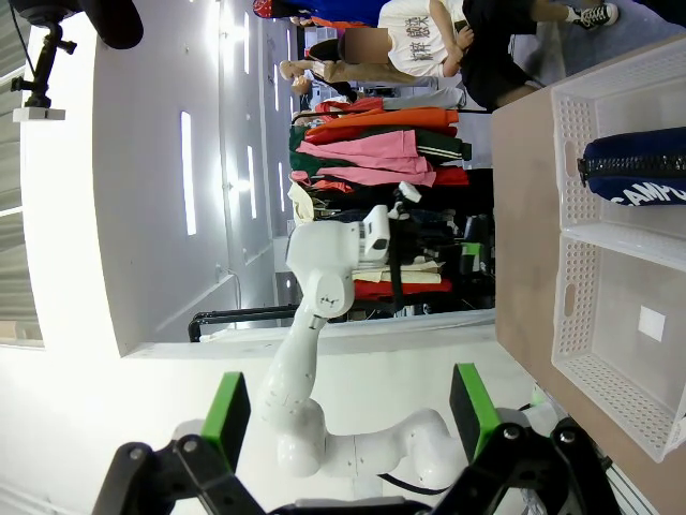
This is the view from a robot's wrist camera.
1. What's the distance from my viewpoint to point x=356, y=157?
178 cm.
2. Estimate how far from the lens point x=539, y=303 is.
72 cm.
3. Which is closer to where the photo was taken from, point x=162, y=226 or point x=84, y=205?
Point x=84, y=205.
4. Need depth of point x=513, y=249 from the camera.
82 cm.
5. Point x=14, y=342 is how far from the camera?
209 cm.
6. What is the distance between the camera and point x=635, y=44?
102 cm.
7. Estimate the true distance between point x=84, y=205 and point x=513, y=249.
200 cm.
